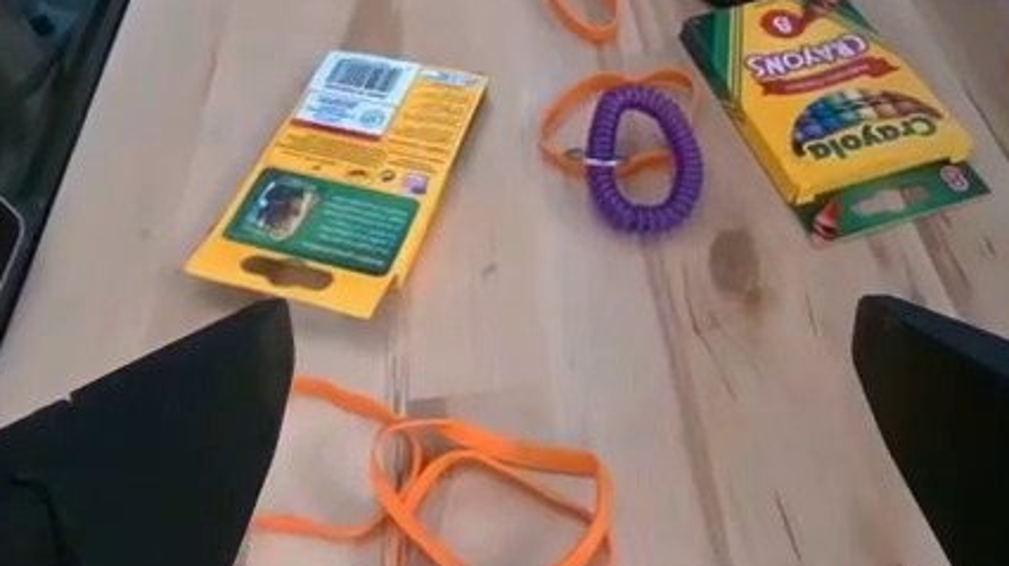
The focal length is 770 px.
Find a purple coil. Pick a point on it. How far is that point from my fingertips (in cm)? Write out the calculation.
Where the fingertips would meet: pixel (592, 320), depth ≈ 10.9 cm
Purple coil: pixel (635, 219), depth ≈ 26.5 cm
Ahead = object depth − fingertip depth = 26.5 − 10.9 = 15.6 cm
Right of the fingertips ≈ 3.0 cm
Down from the fingertips ≈ -0.9 cm
Distance = √(ahead² + right² + down²) = √(15.6² + 3.0² + (-0.9)²) = 15.9 cm
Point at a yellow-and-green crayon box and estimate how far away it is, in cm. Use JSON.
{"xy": [842, 119], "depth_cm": 28.3}
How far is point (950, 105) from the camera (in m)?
0.298
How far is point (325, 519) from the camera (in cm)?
21.6
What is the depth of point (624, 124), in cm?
29.7
